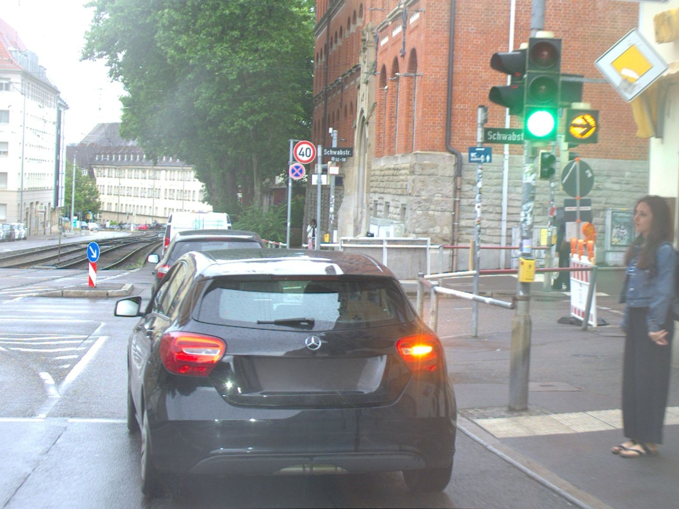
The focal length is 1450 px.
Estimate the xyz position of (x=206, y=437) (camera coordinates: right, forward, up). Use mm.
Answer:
(-682, 7449, -932)

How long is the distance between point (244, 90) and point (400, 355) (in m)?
53.3

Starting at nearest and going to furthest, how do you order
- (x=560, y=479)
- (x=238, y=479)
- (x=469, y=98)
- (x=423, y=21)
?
(x=238, y=479) → (x=560, y=479) → (x=469, y=98) → (x=423, y=21)

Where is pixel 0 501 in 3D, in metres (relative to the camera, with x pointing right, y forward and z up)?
(-1.92, 8.26, -1.39)

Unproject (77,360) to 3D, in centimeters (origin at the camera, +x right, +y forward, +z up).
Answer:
(-297, 1653, -119)

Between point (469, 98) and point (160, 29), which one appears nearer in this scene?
point (469, 98)

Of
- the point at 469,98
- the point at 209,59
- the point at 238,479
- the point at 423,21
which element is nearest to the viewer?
the point at 238,479

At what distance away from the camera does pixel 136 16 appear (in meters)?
62.7

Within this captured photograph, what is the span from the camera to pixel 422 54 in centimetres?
4065

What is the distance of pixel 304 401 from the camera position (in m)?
7.54

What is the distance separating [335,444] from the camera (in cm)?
749

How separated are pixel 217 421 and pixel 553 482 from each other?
2519 mm

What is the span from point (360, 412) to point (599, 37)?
31771 millimetres

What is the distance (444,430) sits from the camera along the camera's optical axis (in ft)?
25.3

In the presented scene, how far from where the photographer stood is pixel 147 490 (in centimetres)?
757

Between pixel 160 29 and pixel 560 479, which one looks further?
pixel 160 29

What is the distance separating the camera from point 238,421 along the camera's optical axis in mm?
7436

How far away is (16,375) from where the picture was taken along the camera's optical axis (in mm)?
14805

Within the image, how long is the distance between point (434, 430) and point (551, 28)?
31.3m

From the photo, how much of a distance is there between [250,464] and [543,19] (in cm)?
3175

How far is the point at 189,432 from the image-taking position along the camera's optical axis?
752 cm

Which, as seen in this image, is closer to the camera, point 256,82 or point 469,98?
point 469,98

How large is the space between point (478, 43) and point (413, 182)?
4.88 metres
